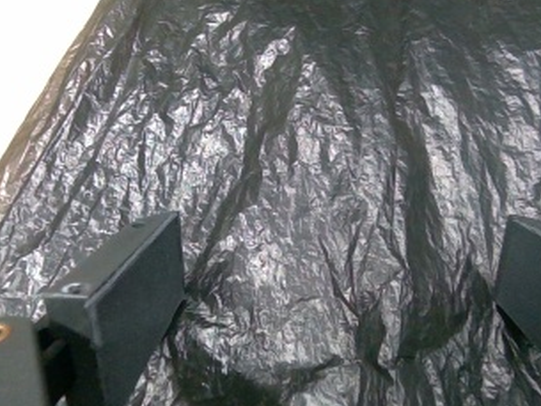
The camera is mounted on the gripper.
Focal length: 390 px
i need the depth for the spot at pixel column 453, row 320 9.8 centimeters.
Estimate the true distance between the wrinkled bag located at column 352, row 194 and the spot at pixel column 165, row 369. 7.0 centimeters.
Work out whether the wrinkled bag located at column 352, row 194 or the spot at pixel column 405, row 41 is the more distant one. The spot at pixel column 405, row 41.
What distance separates the spot at pixel column 165, row 369 from the camera? 9.3 centimeters.
How far into the scene is the spot at pixel column 110, row 105, counting from the camera? 14.2 centimeters.
